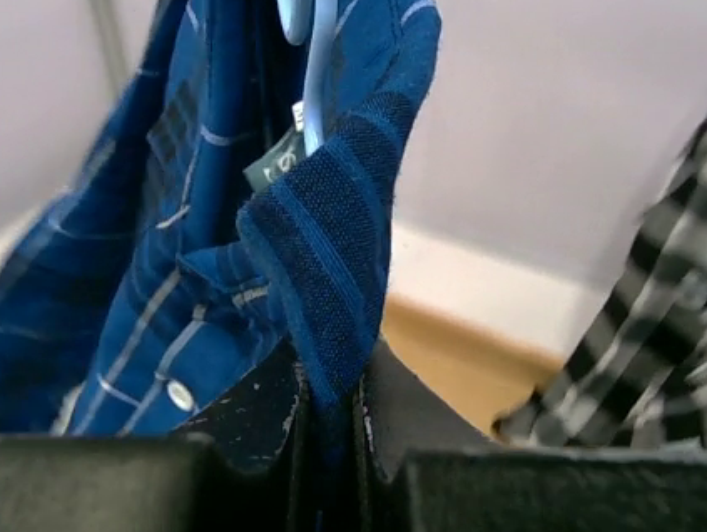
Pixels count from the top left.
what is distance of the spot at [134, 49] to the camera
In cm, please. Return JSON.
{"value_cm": 112.6}
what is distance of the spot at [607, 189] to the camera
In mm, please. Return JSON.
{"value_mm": 838}
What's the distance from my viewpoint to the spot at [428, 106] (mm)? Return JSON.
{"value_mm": 898}
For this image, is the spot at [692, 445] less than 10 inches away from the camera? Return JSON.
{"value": false}
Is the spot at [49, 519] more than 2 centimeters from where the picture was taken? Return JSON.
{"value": true}
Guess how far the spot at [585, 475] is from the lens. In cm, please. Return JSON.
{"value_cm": 3.4}
